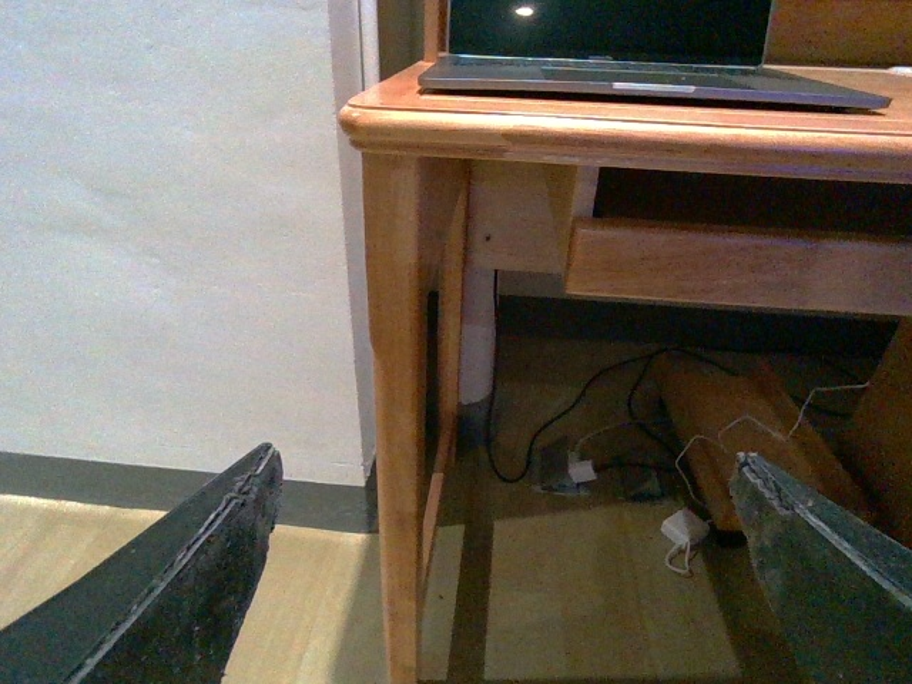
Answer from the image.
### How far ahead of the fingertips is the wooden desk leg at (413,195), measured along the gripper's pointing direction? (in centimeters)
28.0cm

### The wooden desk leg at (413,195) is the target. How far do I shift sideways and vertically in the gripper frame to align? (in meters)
0.034m left, then 0.025m down

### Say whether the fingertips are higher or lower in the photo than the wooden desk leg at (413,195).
lower

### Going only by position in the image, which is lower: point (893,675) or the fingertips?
point (893,675)

